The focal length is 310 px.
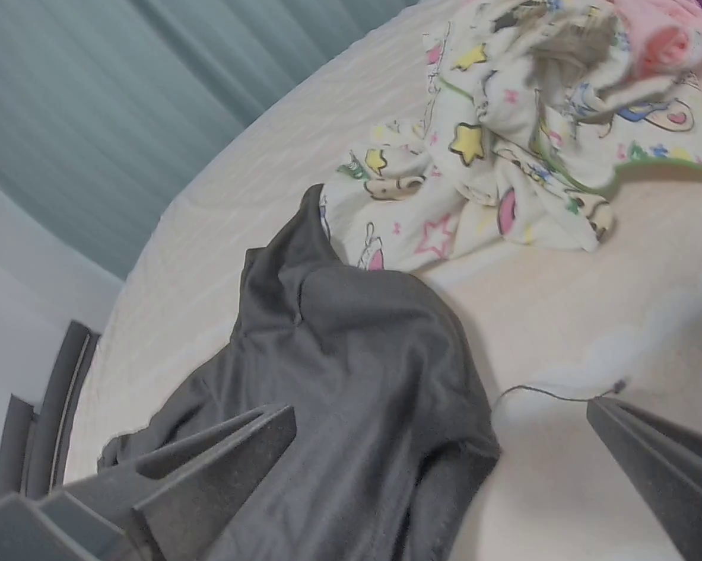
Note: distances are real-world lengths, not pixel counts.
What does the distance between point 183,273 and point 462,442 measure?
0.56 metres

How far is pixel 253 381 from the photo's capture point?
0.22 metres

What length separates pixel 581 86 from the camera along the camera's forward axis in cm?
10.9

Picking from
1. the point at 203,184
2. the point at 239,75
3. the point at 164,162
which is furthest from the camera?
the point at 164,162

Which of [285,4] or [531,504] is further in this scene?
[285,4]

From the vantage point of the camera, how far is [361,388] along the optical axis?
156 mm

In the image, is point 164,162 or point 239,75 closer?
point 239,75

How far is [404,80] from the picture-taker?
36.6 centimetres

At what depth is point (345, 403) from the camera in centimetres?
15.9

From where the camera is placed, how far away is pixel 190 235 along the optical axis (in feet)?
2.17

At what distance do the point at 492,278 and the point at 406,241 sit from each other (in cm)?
5.0

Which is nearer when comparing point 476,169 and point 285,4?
point 476,169

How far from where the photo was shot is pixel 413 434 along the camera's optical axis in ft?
0.41

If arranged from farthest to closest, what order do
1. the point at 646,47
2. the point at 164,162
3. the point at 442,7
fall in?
the point at 164,162 → the point at 442,7 → the point at 646,47

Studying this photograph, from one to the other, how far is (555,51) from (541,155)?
65 mm

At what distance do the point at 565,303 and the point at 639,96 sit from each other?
12.2 centimetres

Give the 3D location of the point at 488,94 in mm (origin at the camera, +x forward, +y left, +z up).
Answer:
(120, -61, 89)

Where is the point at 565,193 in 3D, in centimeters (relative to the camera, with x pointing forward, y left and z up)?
(10.9, -9.2, 3.8)

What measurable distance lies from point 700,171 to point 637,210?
0.148ft

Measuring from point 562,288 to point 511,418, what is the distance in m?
0.06

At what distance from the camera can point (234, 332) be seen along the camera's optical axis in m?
0.28

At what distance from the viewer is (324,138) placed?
418 millimetres

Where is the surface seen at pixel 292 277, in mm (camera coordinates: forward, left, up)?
(218, 41, 2)
